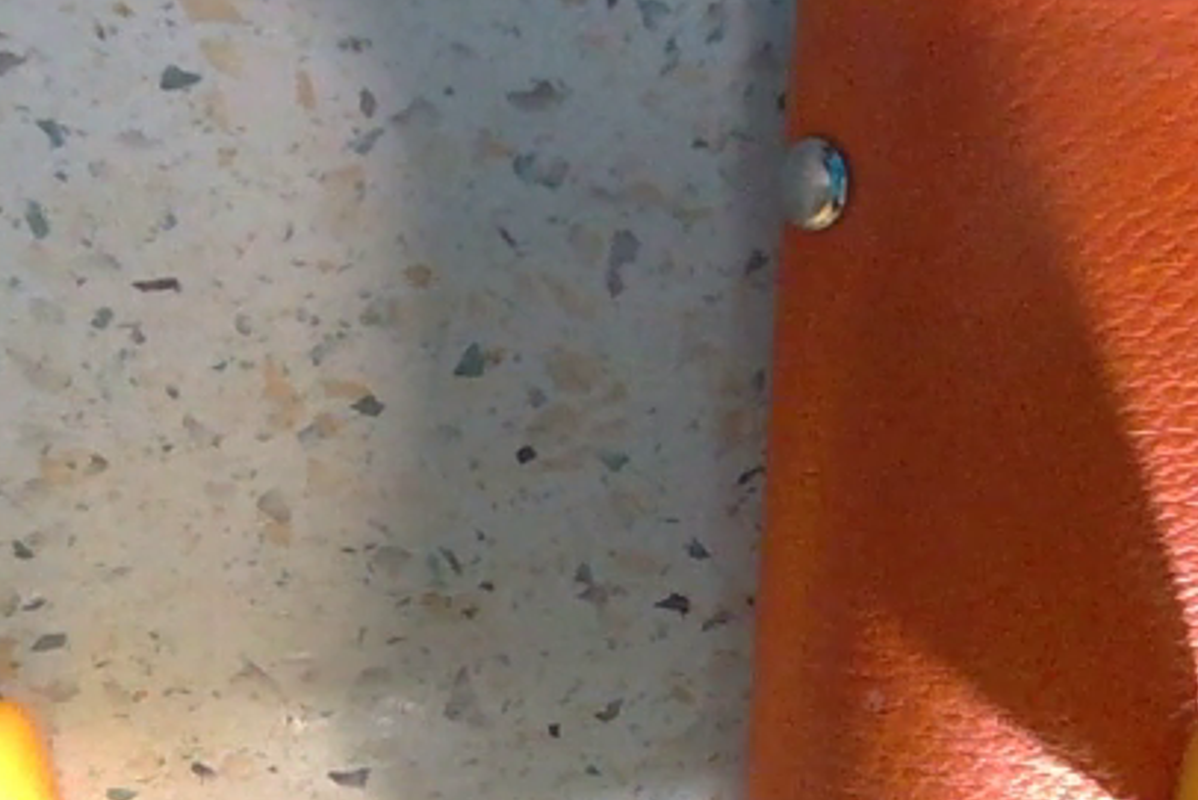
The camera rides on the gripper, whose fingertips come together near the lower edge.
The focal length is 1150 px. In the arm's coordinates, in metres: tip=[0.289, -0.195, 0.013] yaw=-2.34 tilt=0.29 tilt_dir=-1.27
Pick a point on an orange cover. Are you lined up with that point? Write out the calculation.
Orange cover: pixel (1152, 429)
Where the gripper would land: (591, 734)
Gap right in the image ≈ 0.037 m
Gap up in the image ≈ 0.031 m
Image right, in the arm's axes = (cos(yaw), sin(yaw)) = (cos(-2.34), sin(-2.34)) = (-0.696, -0.718)
Image up, in the arm's axes = (-sin(yaw), cos(yaw)) = (0.718, -0.696)
Move = gap right × image right + gap up × image up = 0.037 × (-0.696, -0.718) + 0.031 × (0.718, -0.696) = (-0.003, -0.048) m
Goal = tip + move = (0.289, -0.195) + (-0.003, -0.048) = (0.286, -0.243) m
Distance to move = √((-0.003)² + (-0.048)²) = 0.048 m
Lined up (within 0.02 m)? 0.048 ≥ 0.02, so no
